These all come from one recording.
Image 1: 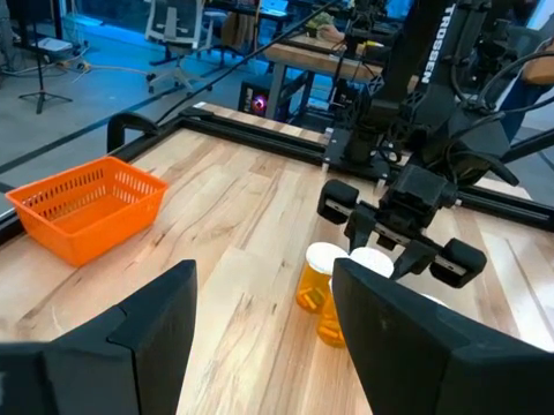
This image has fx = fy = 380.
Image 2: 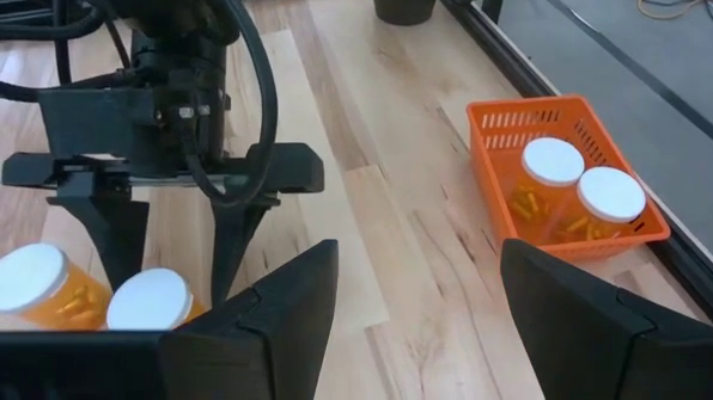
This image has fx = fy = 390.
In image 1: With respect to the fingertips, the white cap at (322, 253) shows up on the right side of the frame.
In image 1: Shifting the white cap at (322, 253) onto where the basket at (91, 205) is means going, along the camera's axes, 11.0 in left, 2.0 in up and 4.4 in forward.
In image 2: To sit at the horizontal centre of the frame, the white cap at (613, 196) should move left.
